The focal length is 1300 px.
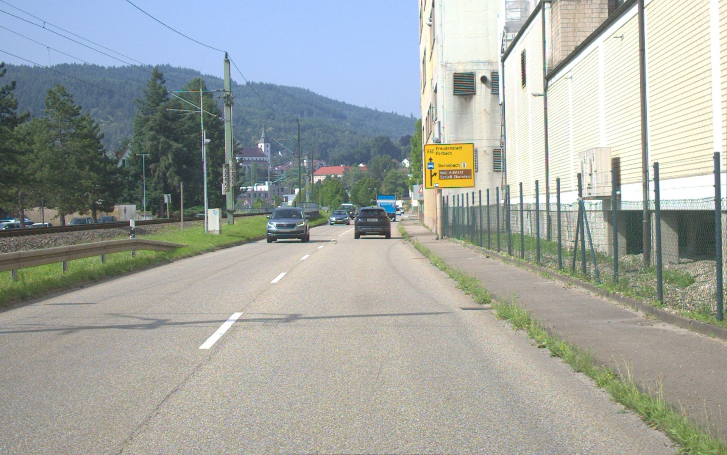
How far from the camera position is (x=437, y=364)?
1294 centimetres

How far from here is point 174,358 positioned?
1332 centimetres

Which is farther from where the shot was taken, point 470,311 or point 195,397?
point 470,311

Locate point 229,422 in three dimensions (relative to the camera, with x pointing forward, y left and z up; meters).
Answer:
(9.33, 0.95, -1.42)

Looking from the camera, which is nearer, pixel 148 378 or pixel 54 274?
pixel 148 378

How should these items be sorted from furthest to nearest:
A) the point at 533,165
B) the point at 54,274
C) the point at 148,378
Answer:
the point at 533,165 > the point at 54,274 > the point at 148,378

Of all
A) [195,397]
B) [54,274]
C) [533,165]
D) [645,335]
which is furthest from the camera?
[533,165]

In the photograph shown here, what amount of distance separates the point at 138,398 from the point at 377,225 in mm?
55227

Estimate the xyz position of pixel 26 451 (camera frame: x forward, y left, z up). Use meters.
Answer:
(8.12, 2.09, -1.42)

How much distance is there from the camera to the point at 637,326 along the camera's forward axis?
627 inches

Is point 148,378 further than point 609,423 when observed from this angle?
Yes

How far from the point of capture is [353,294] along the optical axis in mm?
22757

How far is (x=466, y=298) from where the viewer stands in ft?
72.1

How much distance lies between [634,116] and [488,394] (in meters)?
15.4

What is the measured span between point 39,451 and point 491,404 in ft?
11.8

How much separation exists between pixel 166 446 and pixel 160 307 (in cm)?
1146

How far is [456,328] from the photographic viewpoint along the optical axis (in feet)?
53.9

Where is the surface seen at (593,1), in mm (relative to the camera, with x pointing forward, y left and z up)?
(35528, -6375, 6022)

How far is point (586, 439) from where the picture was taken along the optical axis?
8.68 meters

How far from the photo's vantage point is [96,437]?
869 cm

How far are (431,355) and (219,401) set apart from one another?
3.82 meters

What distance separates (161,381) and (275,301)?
29.8 feet

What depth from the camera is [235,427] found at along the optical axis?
910 cm
